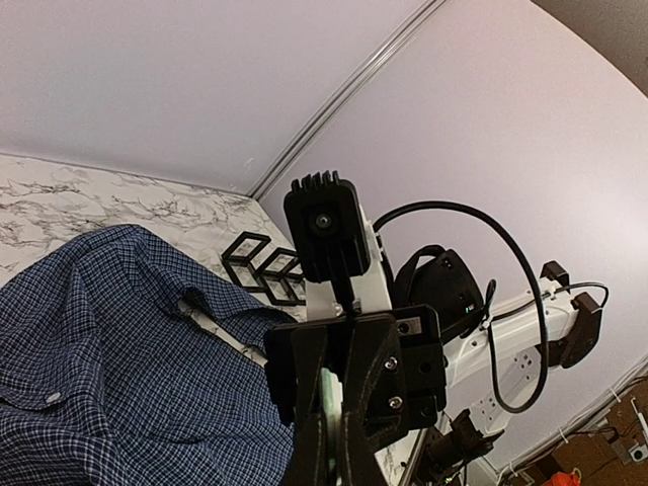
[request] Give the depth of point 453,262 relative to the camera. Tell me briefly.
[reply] Depth: 25.1 cm.
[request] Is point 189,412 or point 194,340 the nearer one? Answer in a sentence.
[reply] That would be point 189,412.
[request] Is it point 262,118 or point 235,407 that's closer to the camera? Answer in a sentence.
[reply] Point 235,407 is the nearer one.
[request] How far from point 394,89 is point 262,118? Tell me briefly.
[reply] Roughly 34.5 cm in a straight line.
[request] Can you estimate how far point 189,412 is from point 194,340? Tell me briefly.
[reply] Straight line: 10.3 cm.
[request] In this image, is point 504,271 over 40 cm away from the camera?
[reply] Yes
